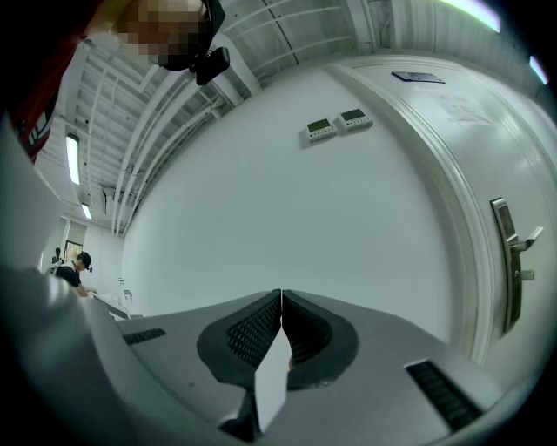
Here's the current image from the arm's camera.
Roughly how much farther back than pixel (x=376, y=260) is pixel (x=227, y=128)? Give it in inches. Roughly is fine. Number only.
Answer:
19
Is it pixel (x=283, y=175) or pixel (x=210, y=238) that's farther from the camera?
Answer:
pixel (x=210, y=238)
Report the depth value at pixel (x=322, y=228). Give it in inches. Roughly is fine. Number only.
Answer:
11
